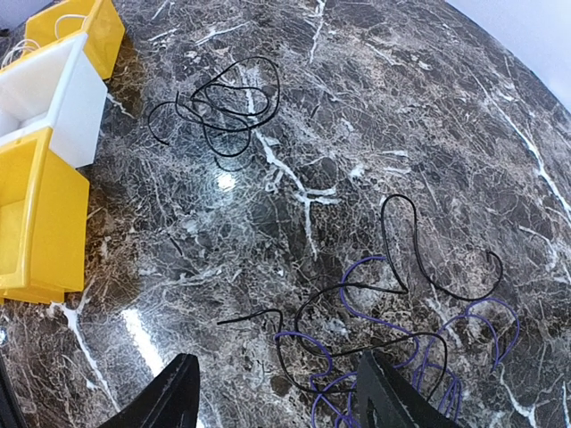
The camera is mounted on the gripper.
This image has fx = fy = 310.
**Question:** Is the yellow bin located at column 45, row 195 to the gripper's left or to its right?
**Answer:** Left

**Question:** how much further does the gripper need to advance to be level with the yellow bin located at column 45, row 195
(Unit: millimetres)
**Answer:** Roughly 101 mm

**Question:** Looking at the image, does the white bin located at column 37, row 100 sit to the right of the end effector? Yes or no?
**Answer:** No

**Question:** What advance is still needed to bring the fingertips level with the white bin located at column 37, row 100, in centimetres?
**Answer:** Roughly 23.3 cm

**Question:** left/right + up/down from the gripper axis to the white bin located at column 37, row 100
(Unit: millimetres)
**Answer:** 283 mm to the left / 94 mm up

